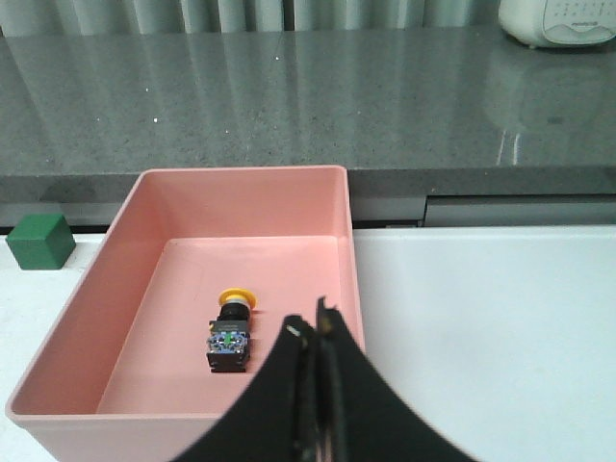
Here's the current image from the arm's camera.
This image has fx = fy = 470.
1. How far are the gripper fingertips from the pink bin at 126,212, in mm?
Around 428 millimetres, I'd say.
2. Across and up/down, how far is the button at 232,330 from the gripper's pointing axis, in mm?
You'd move 73 millimetres to the left and 184 millimetres down.
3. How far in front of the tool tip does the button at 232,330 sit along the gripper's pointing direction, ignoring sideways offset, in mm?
284 millimetres more.
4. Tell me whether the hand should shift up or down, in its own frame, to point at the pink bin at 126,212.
It's down in the gripper's frame.
